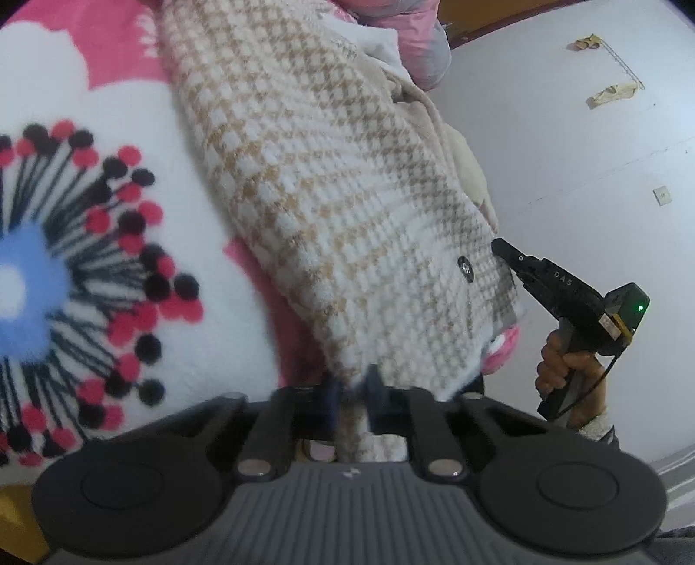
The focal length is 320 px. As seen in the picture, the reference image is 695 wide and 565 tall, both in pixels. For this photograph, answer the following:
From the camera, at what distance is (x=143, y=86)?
0.086 m

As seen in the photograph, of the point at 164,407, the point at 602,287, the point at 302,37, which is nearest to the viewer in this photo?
the point at 164,407

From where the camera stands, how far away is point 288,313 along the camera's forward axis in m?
0.120

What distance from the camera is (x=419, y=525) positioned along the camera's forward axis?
0.144 feet

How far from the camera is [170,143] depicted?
0.310 feet

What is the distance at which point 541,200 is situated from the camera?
131.4cm

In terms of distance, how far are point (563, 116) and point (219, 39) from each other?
5.924 ft

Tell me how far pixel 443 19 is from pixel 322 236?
102.56 inches

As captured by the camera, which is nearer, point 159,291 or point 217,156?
point 159,291

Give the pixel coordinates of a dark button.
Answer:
[466, 266]

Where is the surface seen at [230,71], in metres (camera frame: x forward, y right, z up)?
(0.112, -0.053, 0.098)

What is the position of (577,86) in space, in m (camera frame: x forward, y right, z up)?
(1.175, 1.230, 1.126)

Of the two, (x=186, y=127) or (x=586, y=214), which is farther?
(x=586, y=214)

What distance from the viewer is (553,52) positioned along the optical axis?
4.065ft

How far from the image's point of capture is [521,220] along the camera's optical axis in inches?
54.04

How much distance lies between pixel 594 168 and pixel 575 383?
56.71 inches

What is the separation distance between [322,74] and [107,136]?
135 mm

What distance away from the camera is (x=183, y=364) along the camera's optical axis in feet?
0.281

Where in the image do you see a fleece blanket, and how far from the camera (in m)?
[87,270], 0.064 m

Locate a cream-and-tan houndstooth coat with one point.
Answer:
(330, 183)
